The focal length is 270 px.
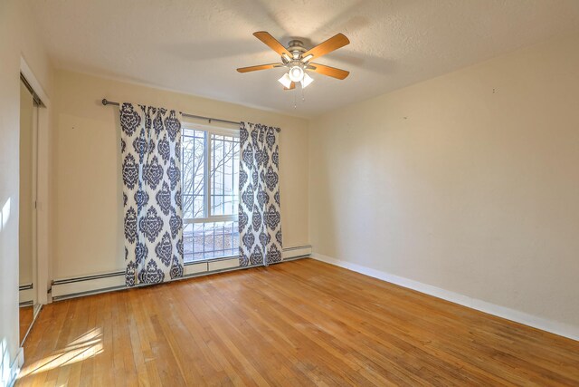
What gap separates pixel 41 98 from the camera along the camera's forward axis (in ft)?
8.17

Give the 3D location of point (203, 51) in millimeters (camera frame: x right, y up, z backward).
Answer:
(-814, 1338, -2545)

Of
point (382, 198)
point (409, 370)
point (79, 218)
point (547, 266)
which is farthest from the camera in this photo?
point (382, 198)

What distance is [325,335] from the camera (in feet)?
7.34

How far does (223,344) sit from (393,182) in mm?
2722

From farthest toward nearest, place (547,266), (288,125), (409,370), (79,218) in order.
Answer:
(288,125) > (79,218) > (547,266) > (409,370)

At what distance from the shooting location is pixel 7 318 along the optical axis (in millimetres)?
1561

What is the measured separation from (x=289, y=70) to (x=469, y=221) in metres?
2.43

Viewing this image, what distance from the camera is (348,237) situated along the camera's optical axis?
4.17 metres

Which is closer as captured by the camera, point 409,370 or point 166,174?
point 409,370

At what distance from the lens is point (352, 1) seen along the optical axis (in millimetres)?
1881

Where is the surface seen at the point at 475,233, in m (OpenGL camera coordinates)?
(1.93, -0.41, -2.81)

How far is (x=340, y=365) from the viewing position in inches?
73.0

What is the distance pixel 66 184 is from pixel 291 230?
123 inches

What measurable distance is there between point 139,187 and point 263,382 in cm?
260

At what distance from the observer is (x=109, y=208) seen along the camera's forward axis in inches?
125

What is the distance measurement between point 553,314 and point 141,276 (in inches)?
163

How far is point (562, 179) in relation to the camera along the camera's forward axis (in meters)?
2.28

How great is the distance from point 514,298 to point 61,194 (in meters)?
4.70

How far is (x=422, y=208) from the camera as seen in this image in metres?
3.26

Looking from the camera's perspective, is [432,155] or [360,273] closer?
[432,155]

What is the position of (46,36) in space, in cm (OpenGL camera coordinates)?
(-209, 134, -232)

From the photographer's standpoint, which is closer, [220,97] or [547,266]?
[547,266]
